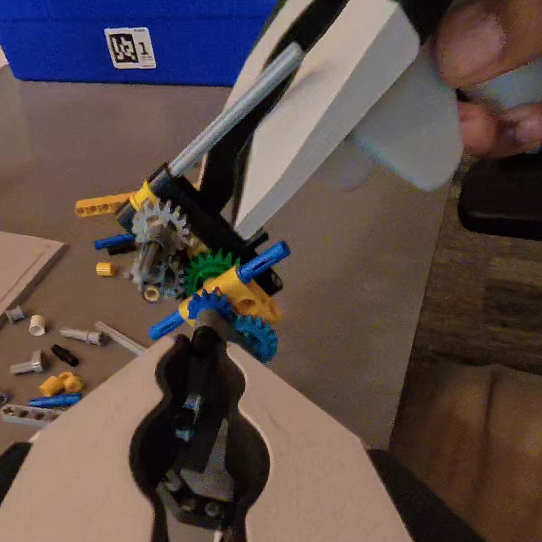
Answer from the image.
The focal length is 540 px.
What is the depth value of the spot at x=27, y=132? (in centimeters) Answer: roughly 44.9 centimeters
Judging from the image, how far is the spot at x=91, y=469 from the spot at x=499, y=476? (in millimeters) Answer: roughly 217 millimeters
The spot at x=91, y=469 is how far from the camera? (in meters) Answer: roughly 0.081 meters
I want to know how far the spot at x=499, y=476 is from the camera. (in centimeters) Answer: roughly 24.2 centimeters
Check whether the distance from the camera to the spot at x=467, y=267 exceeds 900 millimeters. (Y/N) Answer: Y
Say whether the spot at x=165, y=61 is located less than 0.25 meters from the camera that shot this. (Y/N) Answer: N
